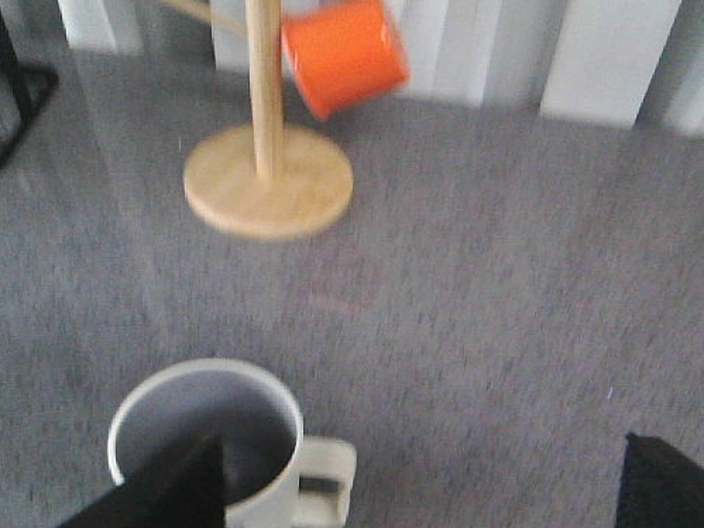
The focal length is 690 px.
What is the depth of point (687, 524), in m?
0.084
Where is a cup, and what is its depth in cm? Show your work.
Position in the image: (343, 48)
Opposite edges: (295, 71), (399, 36)
Apparent span = sqrt((399 - 295)**2 + (71 - 36)**2) = 110 px
Physical span ~ 7.5 cm
Distance from the camera = focal length * physical span / apparent span = 690 * 7.5 / 110 = 47.0 cm
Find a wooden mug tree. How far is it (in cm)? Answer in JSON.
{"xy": [271, 180], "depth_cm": 55.7}
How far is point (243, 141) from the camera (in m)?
0.582
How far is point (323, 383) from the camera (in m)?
0.461
